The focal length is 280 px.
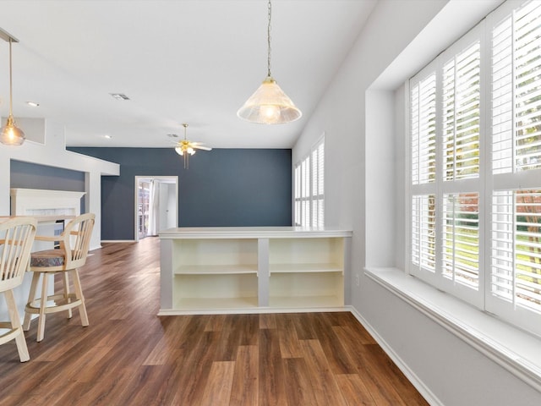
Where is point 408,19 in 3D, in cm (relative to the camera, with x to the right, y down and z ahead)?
(90, -119, 181)

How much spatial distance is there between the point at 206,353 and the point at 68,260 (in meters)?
1.49

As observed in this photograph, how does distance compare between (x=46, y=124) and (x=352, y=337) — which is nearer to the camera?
(x=352, y=337)

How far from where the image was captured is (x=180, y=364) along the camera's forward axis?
6.68ft

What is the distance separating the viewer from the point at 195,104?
15.0ft

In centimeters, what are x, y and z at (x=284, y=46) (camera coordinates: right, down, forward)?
(14, -160, 287)

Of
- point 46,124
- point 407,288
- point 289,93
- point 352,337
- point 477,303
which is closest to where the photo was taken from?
point 477,303

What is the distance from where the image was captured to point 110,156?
8.15 metres

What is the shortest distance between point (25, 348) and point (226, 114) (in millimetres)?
4187

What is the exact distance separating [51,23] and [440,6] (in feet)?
10.2

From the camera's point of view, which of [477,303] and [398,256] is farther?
[398,256]

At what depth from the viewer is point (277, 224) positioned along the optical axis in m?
8.35

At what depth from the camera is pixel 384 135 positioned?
2.55 m

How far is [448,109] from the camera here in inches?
71.0

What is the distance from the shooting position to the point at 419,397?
1659mm

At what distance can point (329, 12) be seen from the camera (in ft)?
7.73

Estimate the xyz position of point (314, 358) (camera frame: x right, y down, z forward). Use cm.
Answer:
(33, 116, 210)

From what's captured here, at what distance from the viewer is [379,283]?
2287 millimetres

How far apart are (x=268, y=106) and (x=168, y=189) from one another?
32.8 feet

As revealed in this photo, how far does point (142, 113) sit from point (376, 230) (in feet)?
14.9

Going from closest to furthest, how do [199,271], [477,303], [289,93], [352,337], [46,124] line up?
[477,303] → [352,337] → [199,271] → [289,93] → [46,124]

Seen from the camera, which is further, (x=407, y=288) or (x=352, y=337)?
(x=352, y=337)

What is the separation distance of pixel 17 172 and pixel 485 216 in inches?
264
